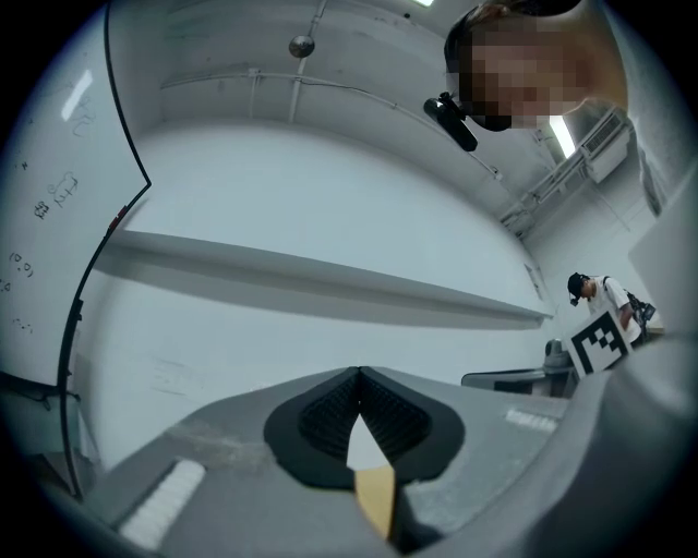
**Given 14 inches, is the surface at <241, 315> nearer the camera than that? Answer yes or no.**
no

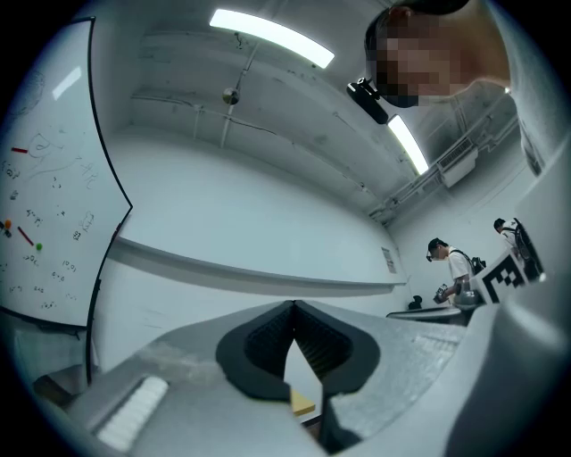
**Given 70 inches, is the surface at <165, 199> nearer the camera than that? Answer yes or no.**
yes

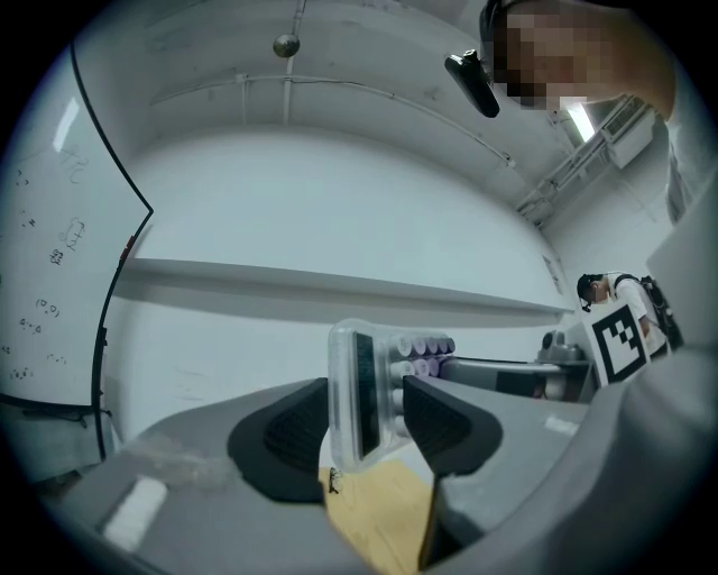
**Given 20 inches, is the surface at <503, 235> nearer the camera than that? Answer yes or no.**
no

